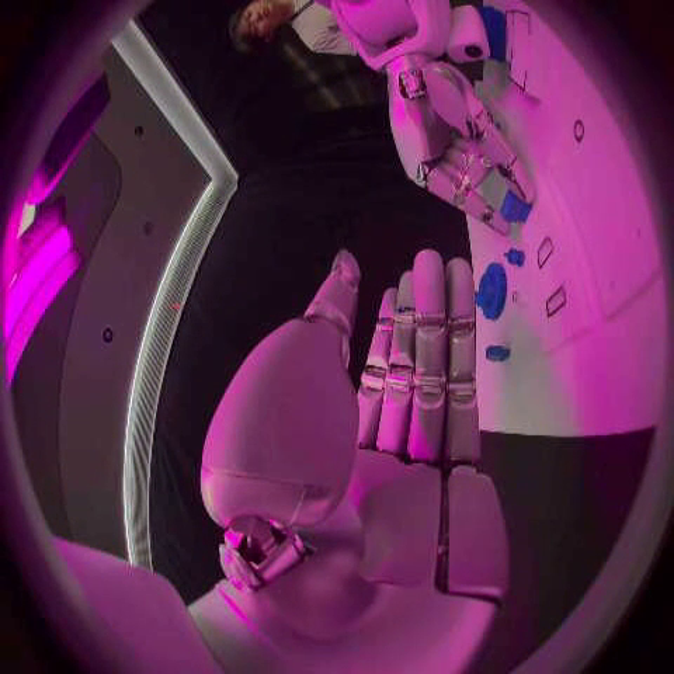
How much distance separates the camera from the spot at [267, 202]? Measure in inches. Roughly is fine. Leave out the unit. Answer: 40
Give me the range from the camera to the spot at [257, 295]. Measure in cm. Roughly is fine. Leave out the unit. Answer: 81
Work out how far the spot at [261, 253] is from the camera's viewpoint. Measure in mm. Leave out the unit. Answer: 890
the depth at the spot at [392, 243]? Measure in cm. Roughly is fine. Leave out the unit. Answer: 68
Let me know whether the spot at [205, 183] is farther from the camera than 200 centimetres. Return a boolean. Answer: False
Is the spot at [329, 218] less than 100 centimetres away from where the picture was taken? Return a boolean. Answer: True
